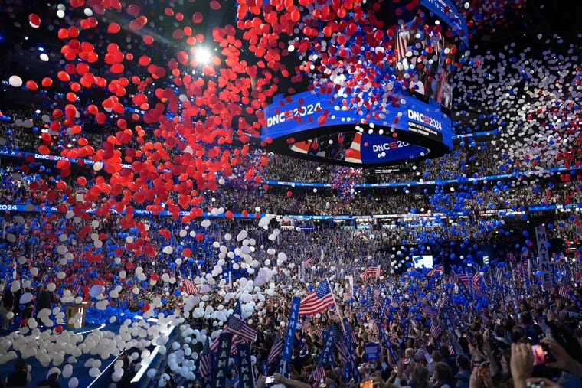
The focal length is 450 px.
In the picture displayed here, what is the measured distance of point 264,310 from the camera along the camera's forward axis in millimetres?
12156

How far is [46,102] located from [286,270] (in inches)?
712

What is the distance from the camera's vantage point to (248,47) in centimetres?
828

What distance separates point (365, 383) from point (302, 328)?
755 centimetres

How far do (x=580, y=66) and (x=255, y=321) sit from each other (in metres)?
12.2

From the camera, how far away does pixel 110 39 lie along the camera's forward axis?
43.6 feet

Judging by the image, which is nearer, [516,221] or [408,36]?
[408,36]

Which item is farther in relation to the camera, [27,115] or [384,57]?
[27,115]

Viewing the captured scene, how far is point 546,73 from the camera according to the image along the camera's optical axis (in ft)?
39.8

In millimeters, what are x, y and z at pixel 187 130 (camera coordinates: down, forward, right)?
(-1064, 7586, -1737)

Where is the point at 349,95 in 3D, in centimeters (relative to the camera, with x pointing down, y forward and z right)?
(-177, 814, 105)

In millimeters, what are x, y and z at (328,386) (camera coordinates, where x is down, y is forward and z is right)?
(2281, 5355, 448)

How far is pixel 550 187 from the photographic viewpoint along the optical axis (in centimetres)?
3114

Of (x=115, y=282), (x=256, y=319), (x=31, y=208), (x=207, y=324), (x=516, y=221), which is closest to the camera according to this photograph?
(x=31, y=208)

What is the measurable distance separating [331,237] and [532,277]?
16.3m

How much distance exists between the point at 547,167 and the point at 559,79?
63.5 ft

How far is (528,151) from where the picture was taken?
57.7 ft

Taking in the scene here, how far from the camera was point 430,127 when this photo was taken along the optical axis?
9023 mm

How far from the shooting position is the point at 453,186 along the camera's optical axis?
120ft

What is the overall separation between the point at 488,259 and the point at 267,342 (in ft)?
85.1

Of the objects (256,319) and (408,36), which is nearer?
(408,36)

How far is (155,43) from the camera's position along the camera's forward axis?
1402 cm

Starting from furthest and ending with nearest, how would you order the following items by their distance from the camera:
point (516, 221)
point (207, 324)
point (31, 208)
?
point (516, 221), point (207, 324), point (31, 208)
